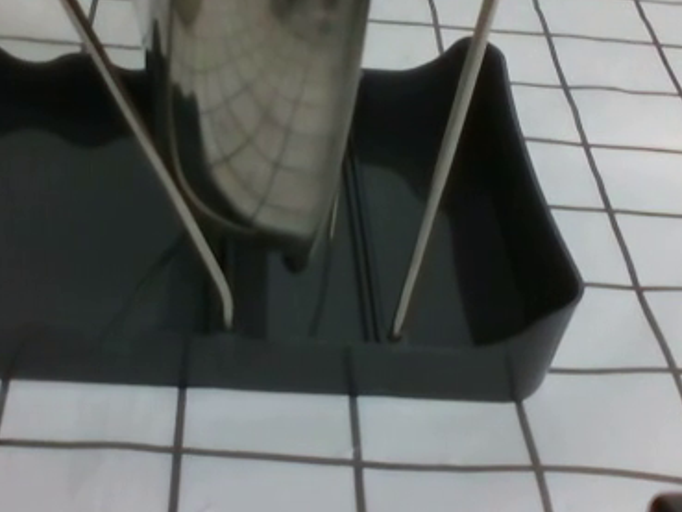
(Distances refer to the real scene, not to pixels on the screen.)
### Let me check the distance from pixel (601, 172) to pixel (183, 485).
About 21.2 centimetres

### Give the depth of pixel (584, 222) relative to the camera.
About 39.2 centimetres

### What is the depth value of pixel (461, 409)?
About 31.4 centimetres

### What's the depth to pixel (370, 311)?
About 34.1 centimetres

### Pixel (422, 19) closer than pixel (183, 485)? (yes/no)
No

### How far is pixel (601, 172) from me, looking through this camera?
About 41.7 centimetres

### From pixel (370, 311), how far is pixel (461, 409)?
About 4.5 centimetres

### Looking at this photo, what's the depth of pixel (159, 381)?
About 30.0 centimetres

